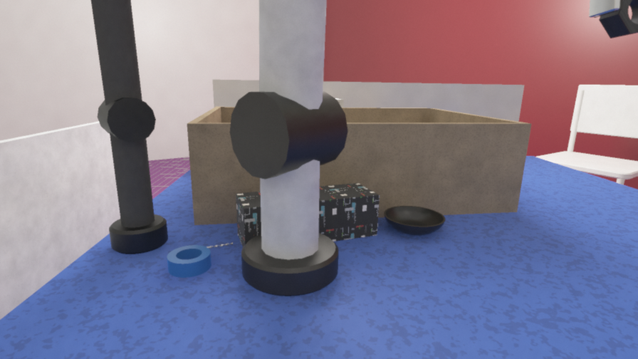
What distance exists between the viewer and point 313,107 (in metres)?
0.399

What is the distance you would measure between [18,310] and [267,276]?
0.260 meters

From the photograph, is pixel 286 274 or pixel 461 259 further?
pixel 461 259

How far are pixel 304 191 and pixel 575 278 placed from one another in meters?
0.367

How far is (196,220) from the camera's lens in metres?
0.619

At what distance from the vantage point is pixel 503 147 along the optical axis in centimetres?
67.2

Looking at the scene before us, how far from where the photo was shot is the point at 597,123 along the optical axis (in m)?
2.079

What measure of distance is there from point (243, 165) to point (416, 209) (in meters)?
0.356

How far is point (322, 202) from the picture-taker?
1.778ft

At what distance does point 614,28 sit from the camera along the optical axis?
0.749 feet

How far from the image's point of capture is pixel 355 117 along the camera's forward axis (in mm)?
1009

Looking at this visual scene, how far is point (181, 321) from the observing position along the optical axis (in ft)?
1.222

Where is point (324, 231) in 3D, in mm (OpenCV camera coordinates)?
(8, 79, 555)

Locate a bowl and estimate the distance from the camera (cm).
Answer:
[414,219], 64.5 cm

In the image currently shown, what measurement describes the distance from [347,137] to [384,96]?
0.781m

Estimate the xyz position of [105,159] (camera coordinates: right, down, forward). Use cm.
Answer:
(-66.4, -6.1, 114.2)

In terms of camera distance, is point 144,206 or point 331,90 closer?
point 144,206

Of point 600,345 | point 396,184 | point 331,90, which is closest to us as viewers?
point 600,345
